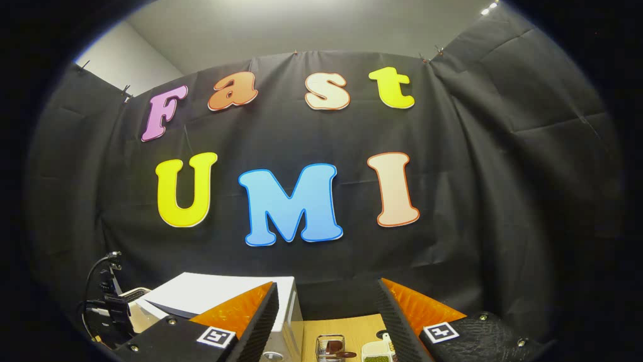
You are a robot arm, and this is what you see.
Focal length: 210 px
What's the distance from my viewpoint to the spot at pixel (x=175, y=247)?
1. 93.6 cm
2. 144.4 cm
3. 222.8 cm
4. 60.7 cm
4
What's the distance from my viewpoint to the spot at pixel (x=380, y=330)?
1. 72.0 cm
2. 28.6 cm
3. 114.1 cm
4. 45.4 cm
4
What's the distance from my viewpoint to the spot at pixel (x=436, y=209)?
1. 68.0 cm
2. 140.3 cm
1
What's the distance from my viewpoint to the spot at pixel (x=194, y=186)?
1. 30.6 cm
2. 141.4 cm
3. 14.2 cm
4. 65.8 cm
4
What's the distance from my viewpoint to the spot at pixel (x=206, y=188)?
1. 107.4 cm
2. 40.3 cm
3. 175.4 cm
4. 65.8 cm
4
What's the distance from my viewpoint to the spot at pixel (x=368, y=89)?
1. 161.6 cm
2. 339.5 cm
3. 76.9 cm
3
